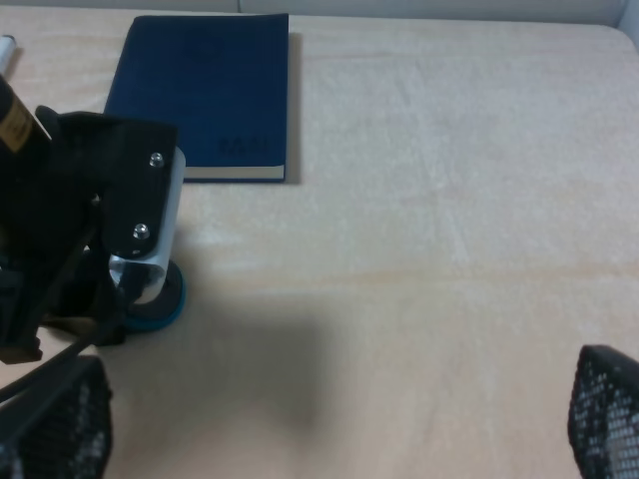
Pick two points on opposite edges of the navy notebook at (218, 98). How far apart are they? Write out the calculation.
Actual span ≈ 15.5 cm
Edges: (108, 98), (286, 98)
Span in pixels = 286 - 108 = 178 px
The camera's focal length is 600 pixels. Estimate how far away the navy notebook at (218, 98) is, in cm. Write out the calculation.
Depth = focal length * actual span / span in pixels = 600 * 15.5 / 178 = 52.2 cm
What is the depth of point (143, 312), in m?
0.383
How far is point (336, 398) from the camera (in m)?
0.381
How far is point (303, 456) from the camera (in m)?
0.359
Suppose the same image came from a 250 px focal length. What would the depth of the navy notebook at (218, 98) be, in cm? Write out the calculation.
Depth = focal length * actual span / span in pixels = 250 * 15.5 / 178 = 21.8 cm
